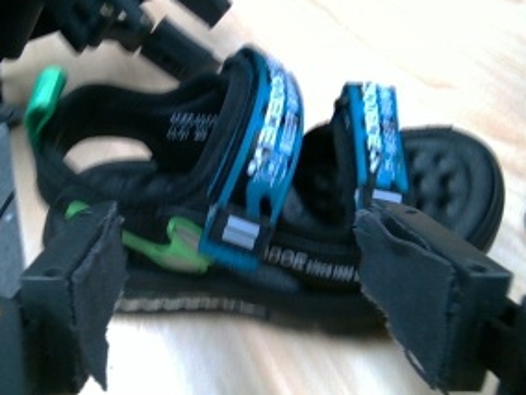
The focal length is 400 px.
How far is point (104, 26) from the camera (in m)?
0.183
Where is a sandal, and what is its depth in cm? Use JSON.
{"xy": [239, 201], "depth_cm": 12.0}
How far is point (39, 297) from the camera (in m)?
0.066
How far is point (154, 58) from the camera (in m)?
0.209
